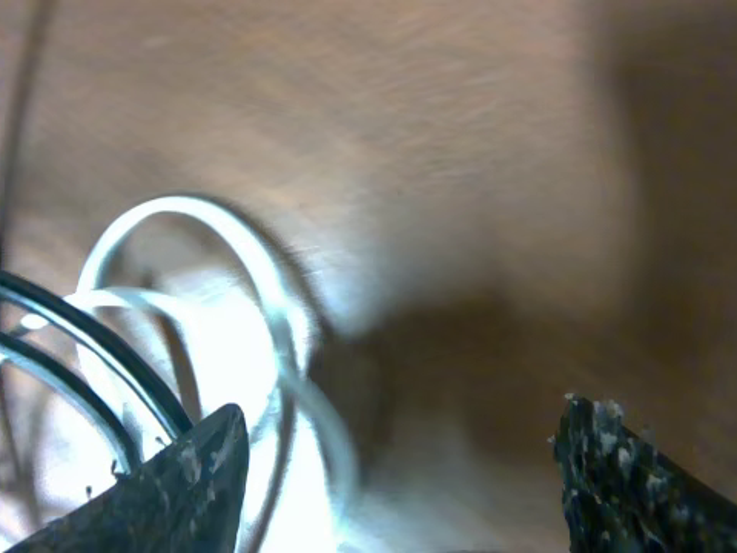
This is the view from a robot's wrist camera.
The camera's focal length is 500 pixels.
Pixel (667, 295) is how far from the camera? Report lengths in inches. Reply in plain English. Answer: Measured from the camera, pixel (667, 295) is 4.1 inches away.
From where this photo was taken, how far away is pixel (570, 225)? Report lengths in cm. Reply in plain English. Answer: In camera coordinates, pixel (570, 225) has a depth of 10.9 centimeters.
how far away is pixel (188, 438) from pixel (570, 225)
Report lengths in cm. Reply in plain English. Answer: The distance from pixel (570, 225) to pixel (188, 438) is 8.7 centimeters.
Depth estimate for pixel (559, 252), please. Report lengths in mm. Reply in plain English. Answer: From the viewpoint of this photo, pixel (559, 252) is 109 millimeters away.
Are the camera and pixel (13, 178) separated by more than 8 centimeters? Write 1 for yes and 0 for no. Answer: 1
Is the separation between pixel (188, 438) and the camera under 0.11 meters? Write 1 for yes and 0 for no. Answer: 1
